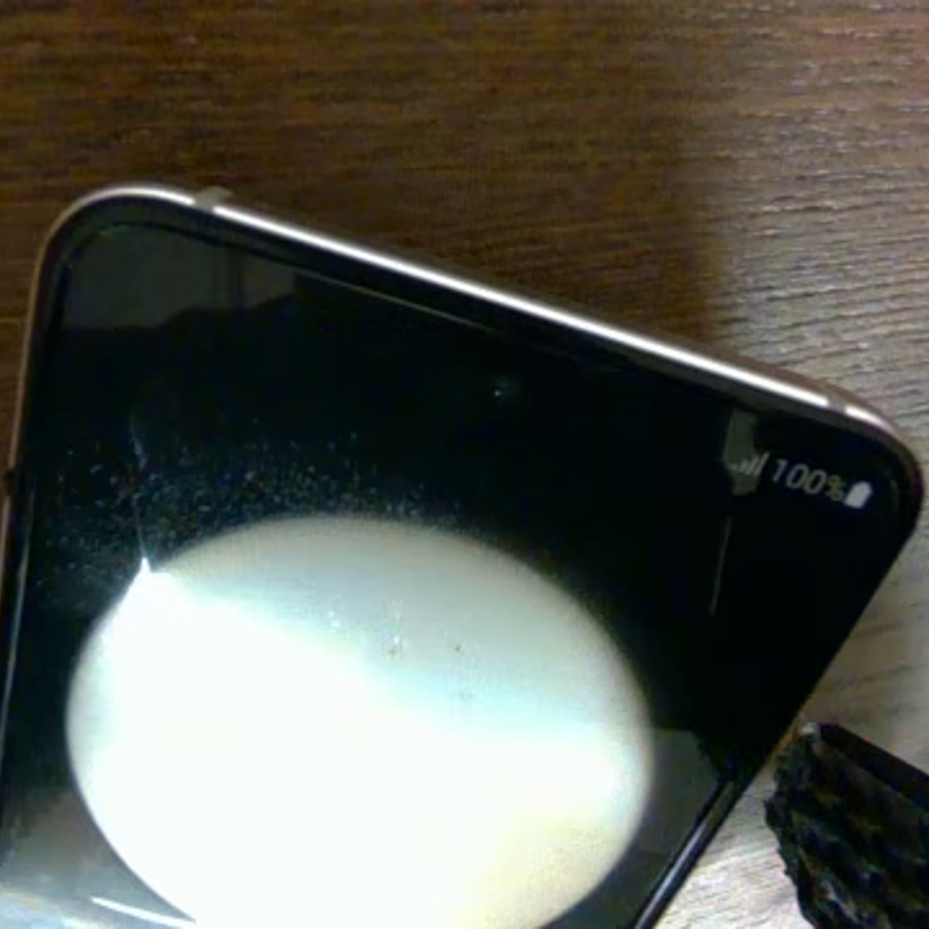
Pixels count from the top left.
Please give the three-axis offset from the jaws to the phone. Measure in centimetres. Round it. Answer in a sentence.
It needs 1cm right, 3cm up and 0cm back.

